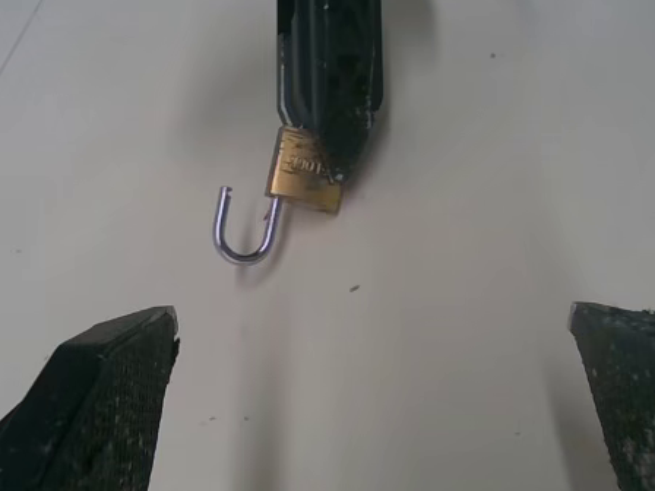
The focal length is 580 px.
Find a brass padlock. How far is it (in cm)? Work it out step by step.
Pixel: (298, 180)
Edge pixels: (301, 203), (315, 139)
Span in pixels = √((315 − 301)² + (203 − 139)²) = 66 px
Real span ≈ 2.0 cm
Distance = focal length × real span / span in pixels = 580 × 2.0 / 66 = 17.6 cm
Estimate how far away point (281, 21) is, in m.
0.181
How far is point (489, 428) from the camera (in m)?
0.130
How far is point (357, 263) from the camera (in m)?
0.168
